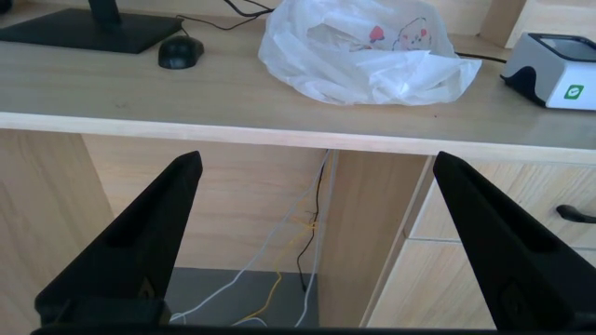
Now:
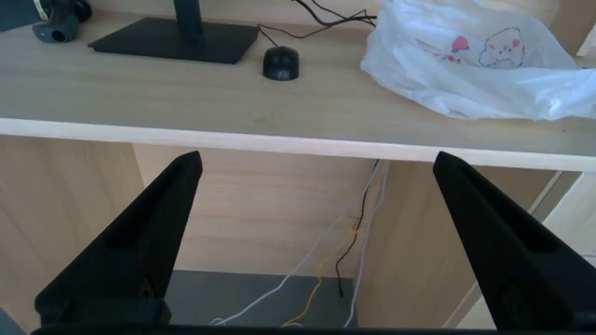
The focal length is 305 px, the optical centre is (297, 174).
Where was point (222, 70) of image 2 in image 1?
[119, 59]
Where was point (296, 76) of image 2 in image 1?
[192, 65]
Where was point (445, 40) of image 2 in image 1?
[364, 30]
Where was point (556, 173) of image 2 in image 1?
[428, 158]
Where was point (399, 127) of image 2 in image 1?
[265, 111]
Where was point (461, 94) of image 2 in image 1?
[331, 79]
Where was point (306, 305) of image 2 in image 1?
[266, 300]
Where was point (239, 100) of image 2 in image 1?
[117, 87]
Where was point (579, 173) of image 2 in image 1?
hidden
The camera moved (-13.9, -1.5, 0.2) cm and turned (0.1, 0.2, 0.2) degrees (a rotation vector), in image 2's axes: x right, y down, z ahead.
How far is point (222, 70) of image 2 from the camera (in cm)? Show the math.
Match in image 1: (119, 59)
Lens distortion: small
Without the rotation = (119, 59) rotated by (-0.1, -0.2, -0.2) degrees = (117, 60)
Parallax in x = 117 - 222 = -105 px
Pixels from centre = 117 - 297 = -180 px
Depth = (focal length * move right - pixels from centre * move ahead) / parallax = (305 * (-13.9) - (-180) * 0.2) / (-105) = (-4239.5 - (-36)) / (-105) = -4203.5 / (-105) = 40.0 cm
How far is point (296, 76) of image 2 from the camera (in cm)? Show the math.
Match in image 1: (192, 65)
Lens distortion: small
Without the rotation = (192, 65) rotated by (-0.1, -0.2, -0.2) degrees = (190, 66)
Parallax in x = 190 - 296 = -106 px
Pixels from centre = 190 - 297 = -107 px
Depth = (focal length * move right - pixels from centre * move ahead) / parallax = (305 * (-13.9) - (-107) * 0.2) / (-106) = (-4239.5 - (-21.4)) / (-106) = -4218.1 / (-106) = 39.8 cm
